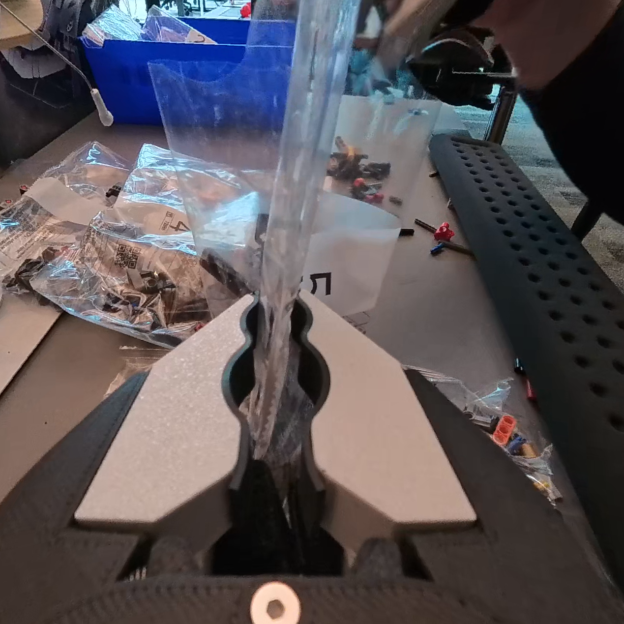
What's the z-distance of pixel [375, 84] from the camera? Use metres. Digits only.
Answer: 0.224
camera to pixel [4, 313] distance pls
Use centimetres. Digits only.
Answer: 26.7
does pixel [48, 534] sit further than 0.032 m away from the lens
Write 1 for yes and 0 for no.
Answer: 1
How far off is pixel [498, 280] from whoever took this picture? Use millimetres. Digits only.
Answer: 333
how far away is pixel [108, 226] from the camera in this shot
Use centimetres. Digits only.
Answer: 28.4
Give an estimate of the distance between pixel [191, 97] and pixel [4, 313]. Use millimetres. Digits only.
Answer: 220
